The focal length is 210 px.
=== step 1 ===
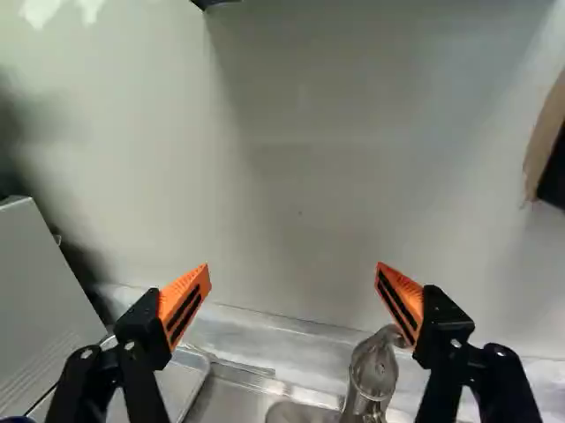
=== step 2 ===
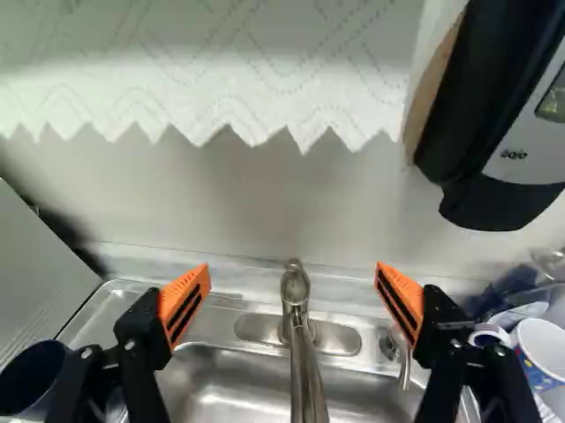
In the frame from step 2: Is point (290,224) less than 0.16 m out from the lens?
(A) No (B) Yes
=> (A) No
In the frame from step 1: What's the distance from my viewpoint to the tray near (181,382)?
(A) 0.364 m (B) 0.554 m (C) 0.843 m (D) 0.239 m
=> (A) 0.364 m
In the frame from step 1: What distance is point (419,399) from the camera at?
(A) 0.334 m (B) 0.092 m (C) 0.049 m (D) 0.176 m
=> (A) 0.334 m
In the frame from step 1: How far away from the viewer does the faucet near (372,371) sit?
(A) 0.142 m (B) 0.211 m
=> (B) 0.211 m
